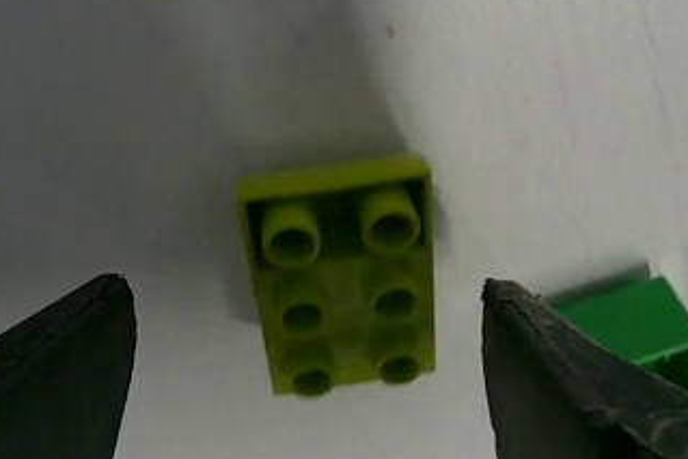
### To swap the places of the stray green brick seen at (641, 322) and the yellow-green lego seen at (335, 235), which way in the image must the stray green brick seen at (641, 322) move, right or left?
left

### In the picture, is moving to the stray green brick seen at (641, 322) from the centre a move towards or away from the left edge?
away from

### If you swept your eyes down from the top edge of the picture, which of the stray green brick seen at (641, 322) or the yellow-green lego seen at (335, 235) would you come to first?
the yellow-green lego

